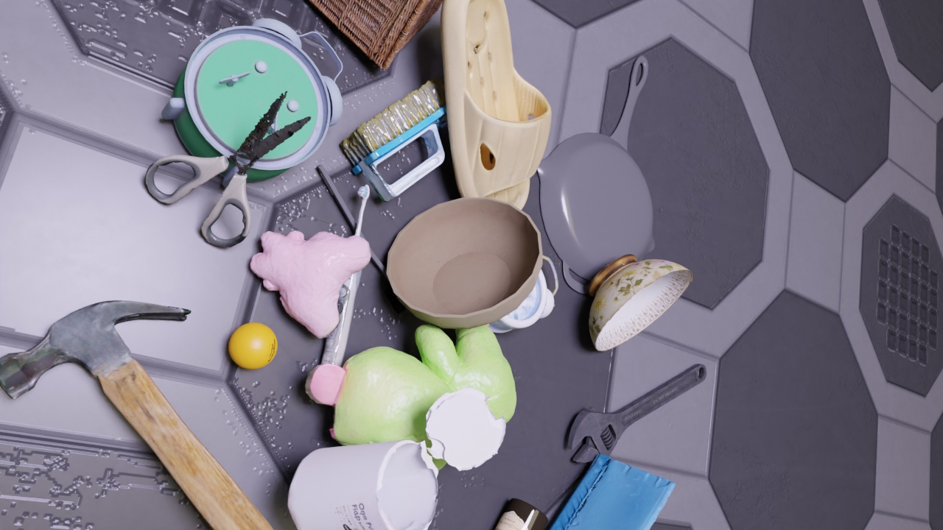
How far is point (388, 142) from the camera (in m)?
0.655
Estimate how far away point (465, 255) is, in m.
0.641
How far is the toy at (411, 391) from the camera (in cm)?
63.8
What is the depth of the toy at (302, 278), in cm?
60.6
